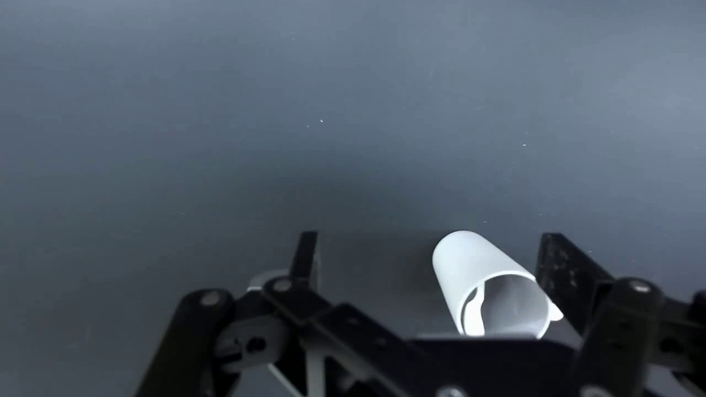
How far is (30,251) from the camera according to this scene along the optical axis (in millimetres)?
454

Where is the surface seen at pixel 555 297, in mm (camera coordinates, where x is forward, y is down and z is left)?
(147, 35, -73)

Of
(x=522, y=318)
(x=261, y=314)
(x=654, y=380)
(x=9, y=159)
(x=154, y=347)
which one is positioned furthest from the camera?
(x=654, y=380)

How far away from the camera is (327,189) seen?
1.478 feet

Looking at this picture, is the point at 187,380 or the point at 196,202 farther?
the point at 196,202

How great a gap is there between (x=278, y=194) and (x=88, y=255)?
8.97 inches

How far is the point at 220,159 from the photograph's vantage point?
436mm

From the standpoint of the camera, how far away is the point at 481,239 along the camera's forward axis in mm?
448

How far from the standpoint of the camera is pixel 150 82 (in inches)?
16.25

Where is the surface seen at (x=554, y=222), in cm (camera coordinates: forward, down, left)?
(47.5, 2.6, -23.4)

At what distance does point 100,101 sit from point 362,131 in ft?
0.889

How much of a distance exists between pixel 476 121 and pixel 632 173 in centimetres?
19.6

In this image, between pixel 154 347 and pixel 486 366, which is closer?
pixel 486 366

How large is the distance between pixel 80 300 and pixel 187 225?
0.161 metres

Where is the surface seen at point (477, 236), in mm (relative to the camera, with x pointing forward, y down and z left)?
(458, 40, -139)

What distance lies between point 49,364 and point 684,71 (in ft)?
2.630

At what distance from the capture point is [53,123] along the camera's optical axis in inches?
16.49

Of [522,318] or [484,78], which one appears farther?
[484,78]

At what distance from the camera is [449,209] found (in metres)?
0.463

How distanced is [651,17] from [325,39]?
13.28 inches

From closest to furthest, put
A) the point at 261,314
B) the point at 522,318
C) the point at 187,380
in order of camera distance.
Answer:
the point at 187,380
the point at 261,314
the point at 522,318

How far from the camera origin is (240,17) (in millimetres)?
401

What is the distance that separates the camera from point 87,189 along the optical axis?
0.438 m
